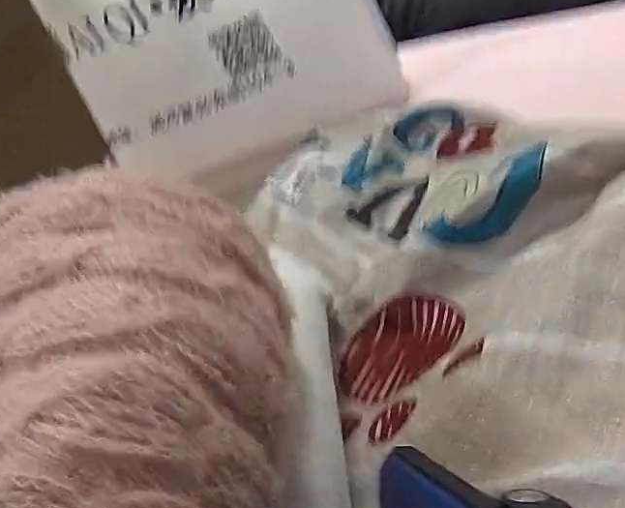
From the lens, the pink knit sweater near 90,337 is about 10.9 centimeters away.
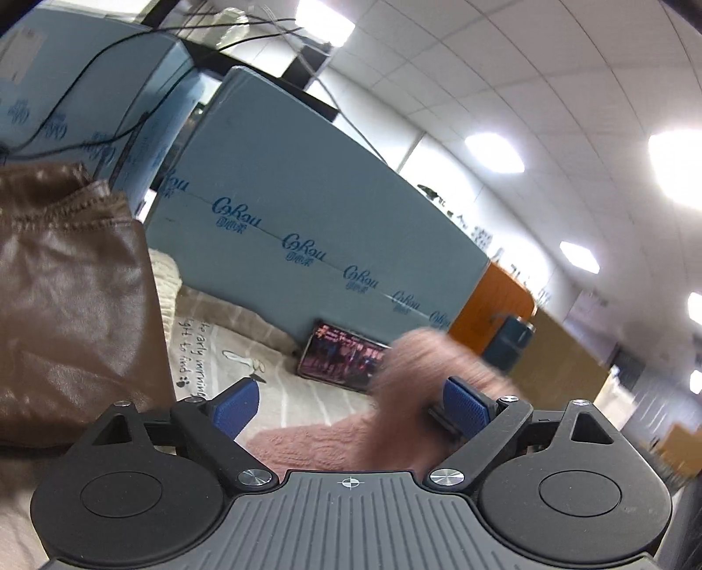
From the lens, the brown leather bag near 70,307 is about 14.2 centimeters away.
